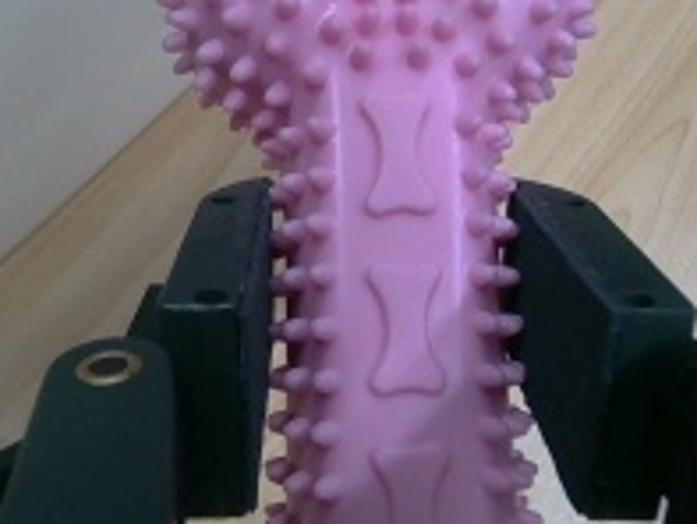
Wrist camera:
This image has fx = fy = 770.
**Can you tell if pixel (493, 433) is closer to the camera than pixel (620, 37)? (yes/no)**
yes

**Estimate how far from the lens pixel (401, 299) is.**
Somewhere near 0.079 m.

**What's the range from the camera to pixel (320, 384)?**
Somewhere near 0.076 m.

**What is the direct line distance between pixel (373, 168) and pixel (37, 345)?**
About 0.178 m.

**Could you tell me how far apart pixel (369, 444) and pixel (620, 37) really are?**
The distance is about 0.265 m.

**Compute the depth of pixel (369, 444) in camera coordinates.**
Close to 0.075 m.

